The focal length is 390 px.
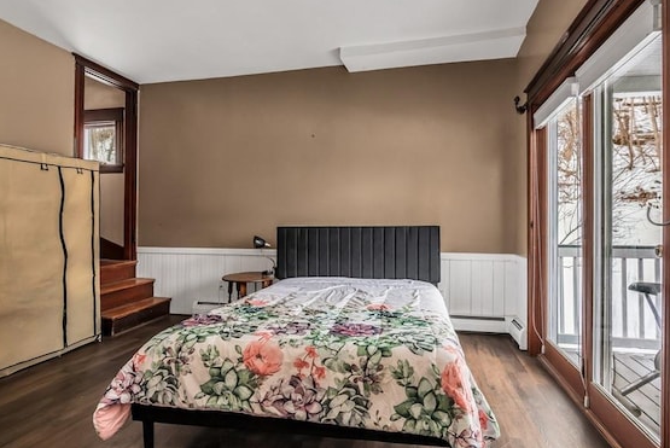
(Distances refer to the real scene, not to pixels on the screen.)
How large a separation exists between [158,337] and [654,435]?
7.25 feet

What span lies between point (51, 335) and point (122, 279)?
1284 mm

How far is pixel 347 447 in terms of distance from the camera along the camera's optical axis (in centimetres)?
189

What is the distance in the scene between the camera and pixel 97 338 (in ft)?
11.9

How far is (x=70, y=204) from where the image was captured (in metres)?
3.39

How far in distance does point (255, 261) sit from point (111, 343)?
1.51m

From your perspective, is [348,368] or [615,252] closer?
[348,368]

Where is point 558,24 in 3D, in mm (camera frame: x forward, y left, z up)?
(2453, -1424, 1267)

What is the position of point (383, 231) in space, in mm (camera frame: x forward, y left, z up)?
(3769, -472, -72)

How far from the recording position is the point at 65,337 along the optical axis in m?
3.31

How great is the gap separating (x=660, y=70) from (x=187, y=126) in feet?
13.9

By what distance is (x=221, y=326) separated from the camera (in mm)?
1996

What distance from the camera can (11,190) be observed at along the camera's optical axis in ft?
9.58

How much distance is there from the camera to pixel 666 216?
4.45 ft

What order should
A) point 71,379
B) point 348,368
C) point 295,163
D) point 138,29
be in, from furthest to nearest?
1. point 295,163
2. point 138,29
3. point 71,379
4. point 348,368

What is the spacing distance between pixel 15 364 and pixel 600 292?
3924 mm

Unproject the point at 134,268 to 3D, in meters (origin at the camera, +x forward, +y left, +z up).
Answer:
(4.62, 2.34, -0.52)

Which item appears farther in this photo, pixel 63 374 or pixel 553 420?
pixel 63 374

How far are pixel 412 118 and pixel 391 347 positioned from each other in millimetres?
2793

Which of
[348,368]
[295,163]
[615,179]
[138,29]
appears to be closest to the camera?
[348,368]

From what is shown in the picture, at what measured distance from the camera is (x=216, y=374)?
1.74 meters

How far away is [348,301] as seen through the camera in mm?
2643
